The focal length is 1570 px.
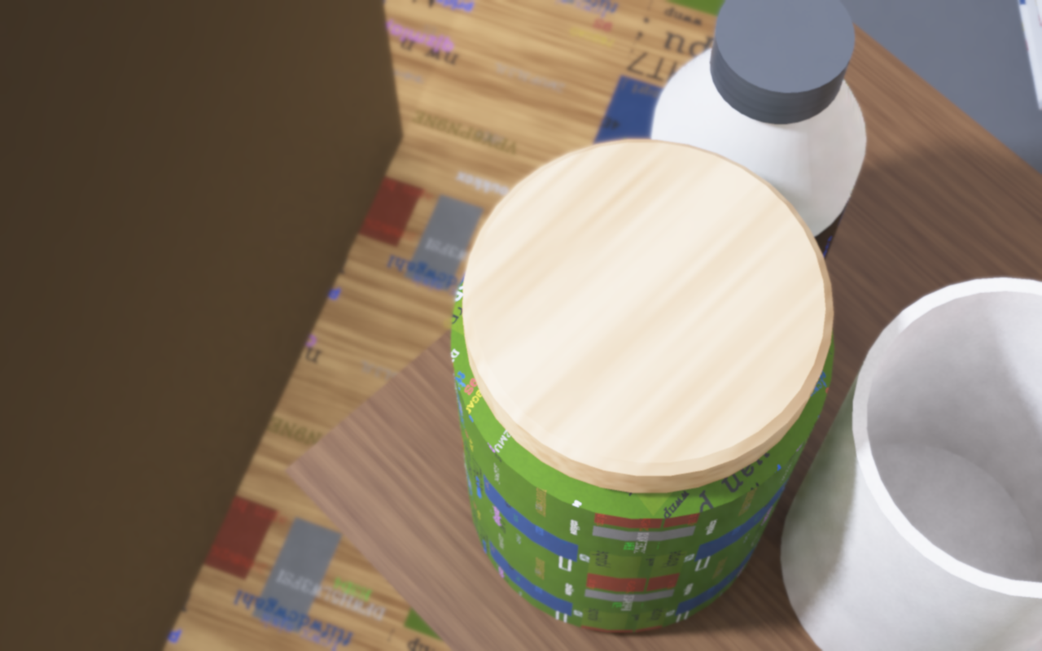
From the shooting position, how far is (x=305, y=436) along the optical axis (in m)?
1.314

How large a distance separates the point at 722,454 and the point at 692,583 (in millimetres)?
83

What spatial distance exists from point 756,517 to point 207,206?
72.2 centimetres

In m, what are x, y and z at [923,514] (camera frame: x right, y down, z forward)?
(0.111, 0.052, 0.430)

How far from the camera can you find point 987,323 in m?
0.362

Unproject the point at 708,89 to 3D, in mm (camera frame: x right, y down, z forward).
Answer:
(42, -53, 354)

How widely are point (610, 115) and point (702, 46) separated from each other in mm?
115

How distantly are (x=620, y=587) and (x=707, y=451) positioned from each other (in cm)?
7.8

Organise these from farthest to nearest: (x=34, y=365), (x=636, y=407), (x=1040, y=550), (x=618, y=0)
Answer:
1. (x=618, y=0)
2. (x=34, y=365)
3. (x=1040, y=550)
4. (x=636, y=407)

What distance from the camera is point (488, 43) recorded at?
4.821 feet

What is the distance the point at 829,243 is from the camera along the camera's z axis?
397 mm

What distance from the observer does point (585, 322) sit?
31.5cm

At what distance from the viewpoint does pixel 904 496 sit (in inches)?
17.02

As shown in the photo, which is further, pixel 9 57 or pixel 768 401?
pixel 9 57

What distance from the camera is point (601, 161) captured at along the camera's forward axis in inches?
13.00

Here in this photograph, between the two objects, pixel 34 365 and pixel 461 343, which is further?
pixel 34 365

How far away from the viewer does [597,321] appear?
315 mm
